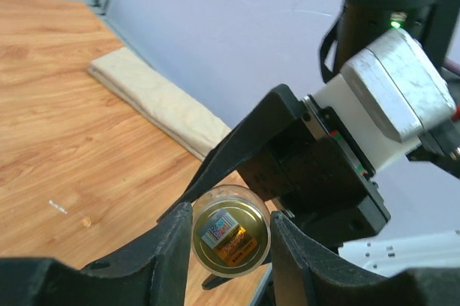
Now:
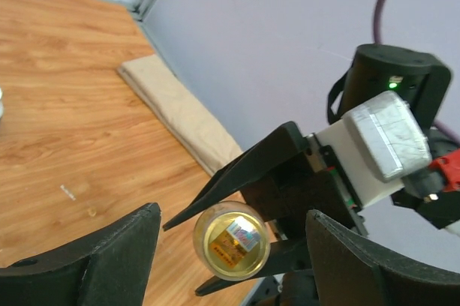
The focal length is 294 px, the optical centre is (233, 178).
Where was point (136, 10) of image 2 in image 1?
[97, 4]
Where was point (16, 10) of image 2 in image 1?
out of view
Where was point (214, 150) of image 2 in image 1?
[204, 136]
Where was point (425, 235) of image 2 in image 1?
[433, 184]
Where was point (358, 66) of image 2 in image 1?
moved
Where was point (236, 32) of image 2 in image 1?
[204, 8]
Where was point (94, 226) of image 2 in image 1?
[92, 236]
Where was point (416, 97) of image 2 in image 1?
moved
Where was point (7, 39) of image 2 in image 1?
out of view
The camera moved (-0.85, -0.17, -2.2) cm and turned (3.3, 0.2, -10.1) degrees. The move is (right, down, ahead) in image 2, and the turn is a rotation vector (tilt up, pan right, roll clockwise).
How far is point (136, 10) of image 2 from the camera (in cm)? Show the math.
In image 1: (97, 4)
Lens distortion: small
Without the rotation = (97, 4) rotated by (-3.3, -0.2, 10.1) degrees = (130, 6)
Disparity in x = 130 - 136 = -6 px, too small to triangulate
Estimated depth ≈ 79.4 cm
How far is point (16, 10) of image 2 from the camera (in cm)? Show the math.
In image 1: out of view, so can't triangulate
Estimated depth ≈ 48.8 cm
